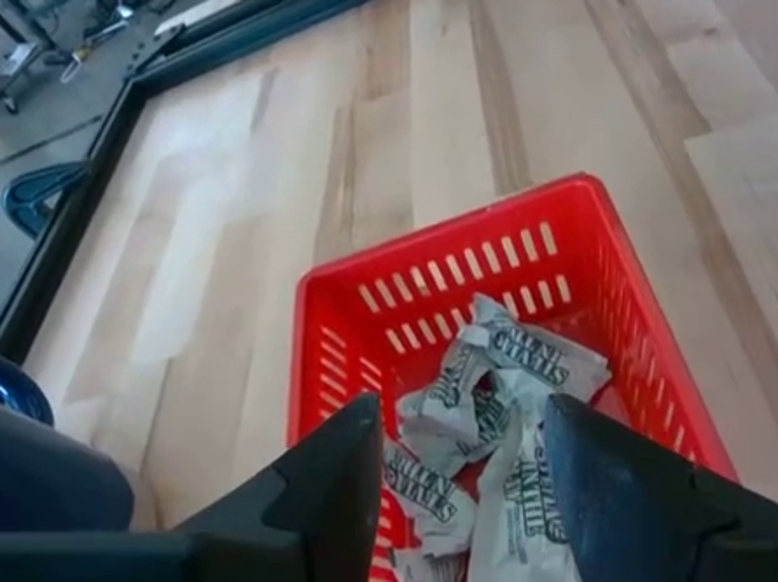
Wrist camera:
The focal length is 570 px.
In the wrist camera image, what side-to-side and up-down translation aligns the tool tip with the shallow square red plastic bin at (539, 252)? Needs 3 centimeters right and 1 centimeter up to point at the shallow square red plastic bin at (539, 252).
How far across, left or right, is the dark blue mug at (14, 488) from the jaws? Probably 14 centimeters left.
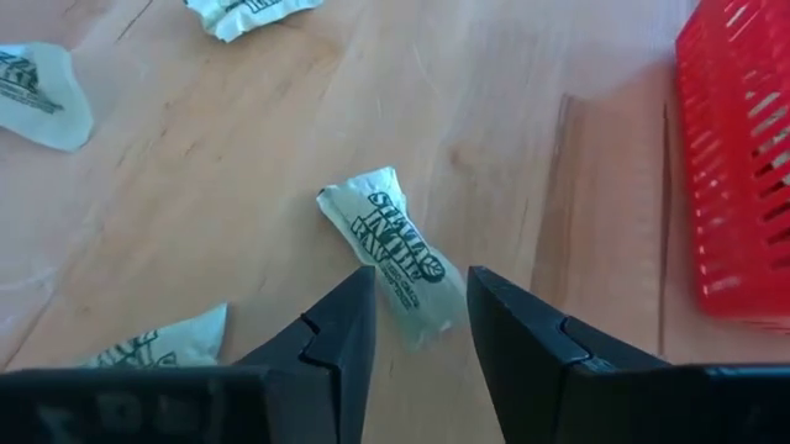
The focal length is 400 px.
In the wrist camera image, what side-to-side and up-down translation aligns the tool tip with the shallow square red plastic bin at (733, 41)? Needs 10 centimeters right and 6 centimeters up to point at the shallow square red plastic bin at (733, 41).
